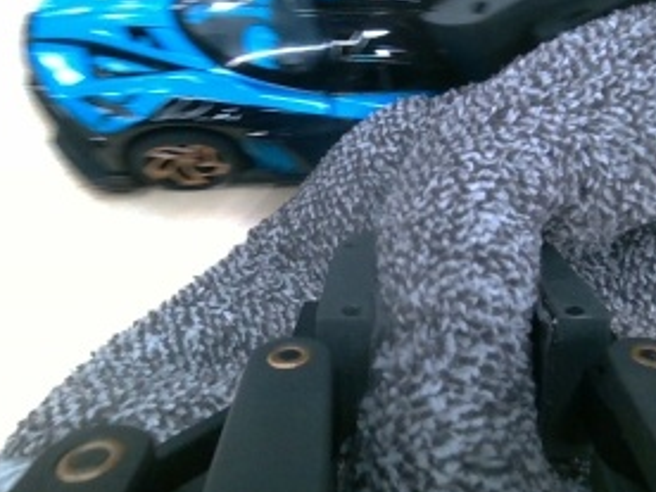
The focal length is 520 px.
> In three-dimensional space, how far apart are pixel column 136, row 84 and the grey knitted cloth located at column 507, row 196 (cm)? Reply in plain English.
Best guess: 8.0 cm.
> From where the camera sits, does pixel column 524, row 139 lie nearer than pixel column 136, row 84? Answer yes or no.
Yes
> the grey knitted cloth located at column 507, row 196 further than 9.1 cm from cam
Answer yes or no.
No
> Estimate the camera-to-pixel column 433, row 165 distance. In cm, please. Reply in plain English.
The camera is 7.4 cm from pixel column 433, row 165.
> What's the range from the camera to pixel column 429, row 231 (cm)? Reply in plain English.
It's roughly 6.9 cm from the lens.
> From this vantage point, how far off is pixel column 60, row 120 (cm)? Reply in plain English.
The depth is 11.4 cm.
